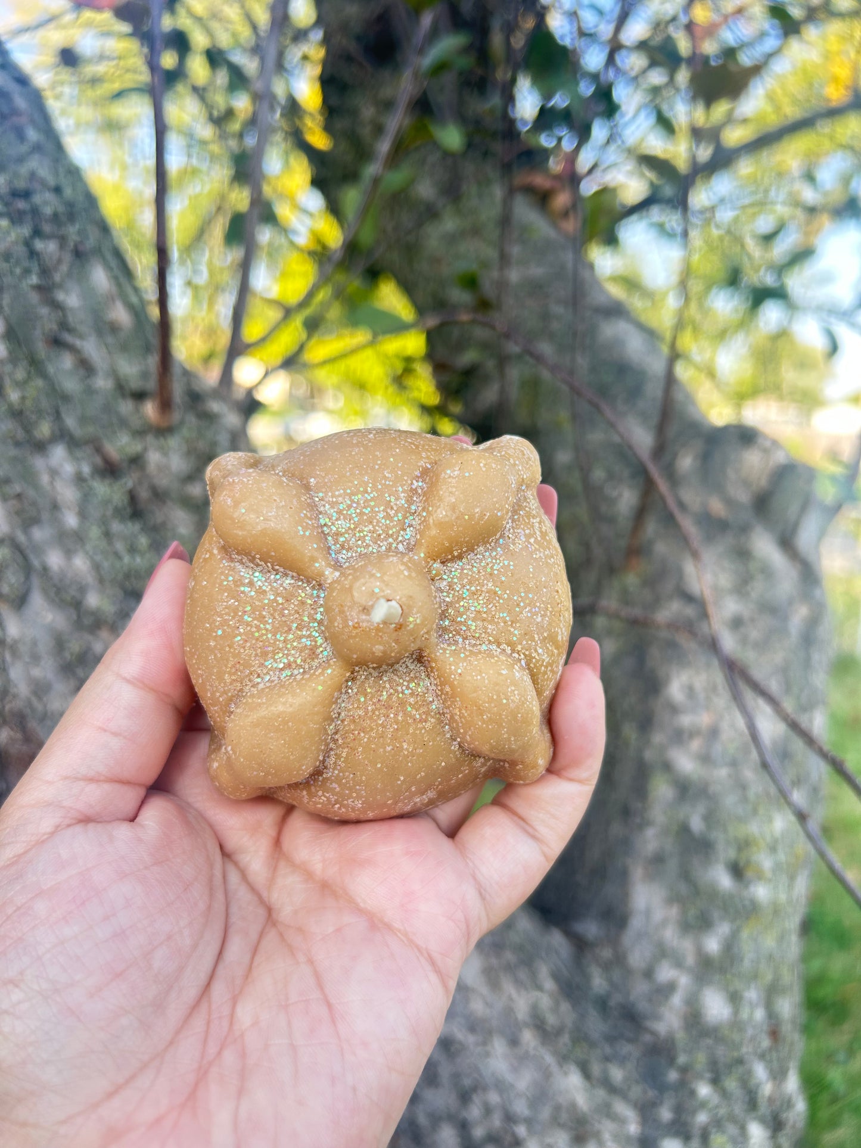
**Question:** Estimate depth: the surface at (300, 736). In cm, please.
**Answer:** Approx. 18.4 cm

**Question:** How long would a straight line from the surface at (300, 736) to the beige wax candle @ (378, 622) be in cm?
**Answer:** Approx. 2.6 cm

**Question:** how far away is the surface at (303, 957) from the camera in this shot
In cm, please.
**Answer:** Approx. 19.3 cm

**Question:** What distance is the surface at (346, 687) from the camera at in cm?
**Answer:** Approx. 18.8 cm

